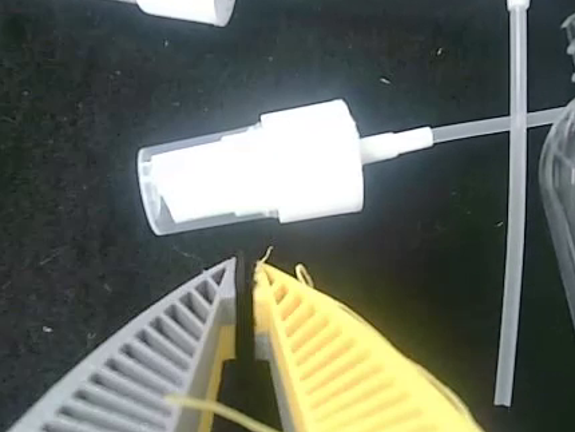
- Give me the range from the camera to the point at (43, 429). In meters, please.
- Roughly 0.084 m.
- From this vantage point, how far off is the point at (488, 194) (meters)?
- Roughly 0.131 m.
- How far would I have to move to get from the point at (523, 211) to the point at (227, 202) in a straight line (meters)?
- Roughly 0.064 m.
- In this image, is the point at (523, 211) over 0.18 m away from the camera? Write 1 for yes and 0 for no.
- 0
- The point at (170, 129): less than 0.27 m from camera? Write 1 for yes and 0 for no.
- 1
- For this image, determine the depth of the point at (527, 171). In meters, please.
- Roughly 0.130 m.
